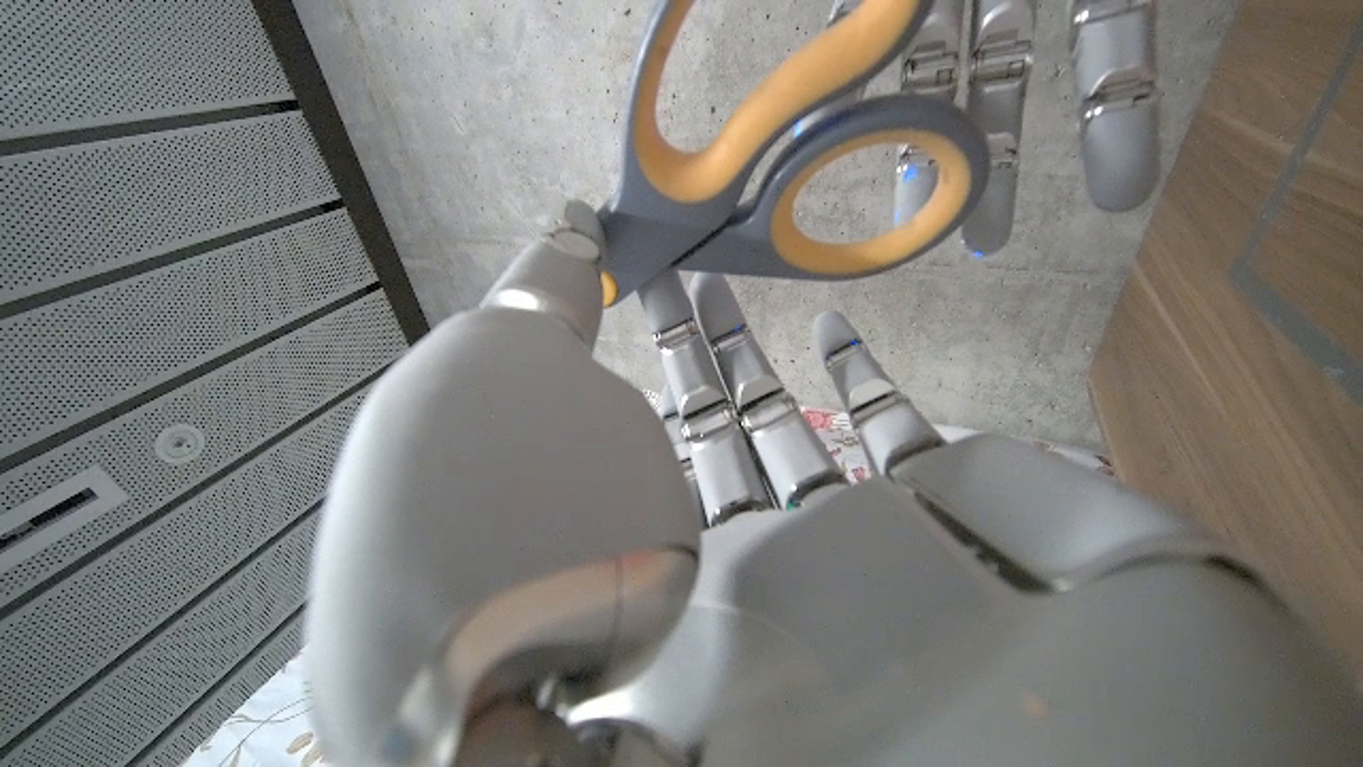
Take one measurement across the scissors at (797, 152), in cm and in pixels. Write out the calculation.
Actual size ≈ 8.3 cm
Edges: (625, 152), (987, 152)
Size in the image = 987 - 625 = 362 px
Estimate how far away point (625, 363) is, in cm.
114.9
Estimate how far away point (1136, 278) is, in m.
0.61
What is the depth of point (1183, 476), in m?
0.46
